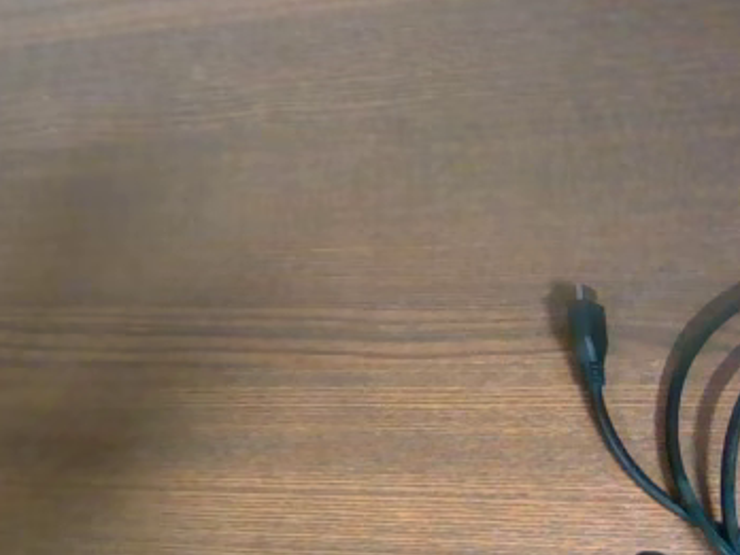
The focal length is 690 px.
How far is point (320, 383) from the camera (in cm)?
36.4
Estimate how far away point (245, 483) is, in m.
0.35
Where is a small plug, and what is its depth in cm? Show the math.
Pixel: (585, 311)
Edges: (587, 288), (587, 383)
Size in pixels = 383 − 288 = 95 px
Physical size ≈ 4.9 cm
Depth = focal length × physical size / size in pixels = 690 × 4.9 / 95 = 35.6 cm
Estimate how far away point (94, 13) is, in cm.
53.3
